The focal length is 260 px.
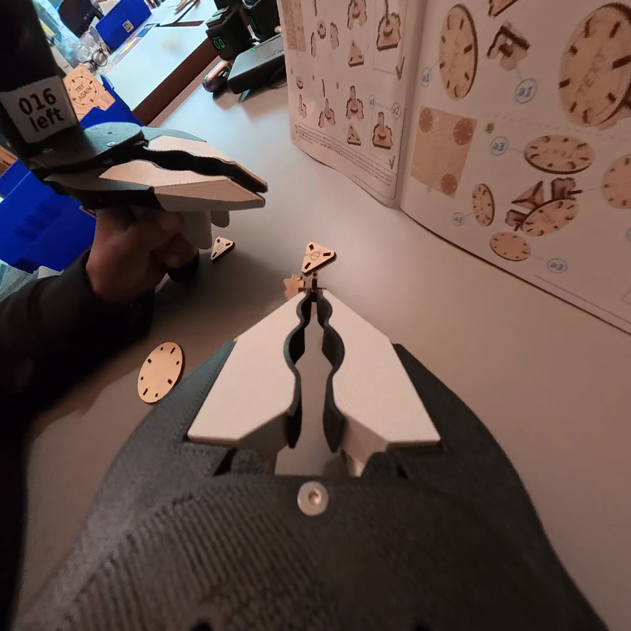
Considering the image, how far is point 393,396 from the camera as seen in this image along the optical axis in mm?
75

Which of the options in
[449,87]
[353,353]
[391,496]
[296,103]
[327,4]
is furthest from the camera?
[296,103]

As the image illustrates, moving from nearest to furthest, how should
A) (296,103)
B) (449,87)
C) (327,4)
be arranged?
(449,87) → (327,4) → (296,103)

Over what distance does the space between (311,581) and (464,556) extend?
0.082 ft

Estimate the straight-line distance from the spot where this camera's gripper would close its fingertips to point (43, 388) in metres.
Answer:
0.32

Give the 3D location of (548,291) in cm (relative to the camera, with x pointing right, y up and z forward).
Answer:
(11.7, 1.2, 13.3)

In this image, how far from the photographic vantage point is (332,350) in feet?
0.35

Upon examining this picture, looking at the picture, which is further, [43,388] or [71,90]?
[71,90]

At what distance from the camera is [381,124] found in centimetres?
17.2

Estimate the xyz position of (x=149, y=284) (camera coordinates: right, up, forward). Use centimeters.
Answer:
(-16.2, 3.1, 25.8)

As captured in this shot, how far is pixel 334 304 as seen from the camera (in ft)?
0.39

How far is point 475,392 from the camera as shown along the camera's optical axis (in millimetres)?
130

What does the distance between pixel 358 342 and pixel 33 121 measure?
254 mm

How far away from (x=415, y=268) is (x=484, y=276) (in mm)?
38

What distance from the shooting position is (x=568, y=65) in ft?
0.30

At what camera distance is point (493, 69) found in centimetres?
10.9

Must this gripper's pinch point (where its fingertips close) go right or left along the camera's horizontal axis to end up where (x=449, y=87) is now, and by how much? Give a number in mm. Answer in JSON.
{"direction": "right", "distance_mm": 64}

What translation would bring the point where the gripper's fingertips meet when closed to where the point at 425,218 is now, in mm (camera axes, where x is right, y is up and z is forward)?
(73, 50, 23)

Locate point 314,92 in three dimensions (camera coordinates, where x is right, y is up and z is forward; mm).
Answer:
(-1, 192, 228)

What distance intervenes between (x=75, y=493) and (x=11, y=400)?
0.13 meters

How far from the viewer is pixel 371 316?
0.17m

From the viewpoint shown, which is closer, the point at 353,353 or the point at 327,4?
the point at 353,353

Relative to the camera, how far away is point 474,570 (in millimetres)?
42

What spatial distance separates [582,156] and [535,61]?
0.128 ft

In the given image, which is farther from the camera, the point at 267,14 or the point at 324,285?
the point at 267,14

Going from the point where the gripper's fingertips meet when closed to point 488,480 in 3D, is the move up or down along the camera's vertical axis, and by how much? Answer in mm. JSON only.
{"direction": "down", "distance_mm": 50}

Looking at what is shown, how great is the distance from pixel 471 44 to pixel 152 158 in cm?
19.3
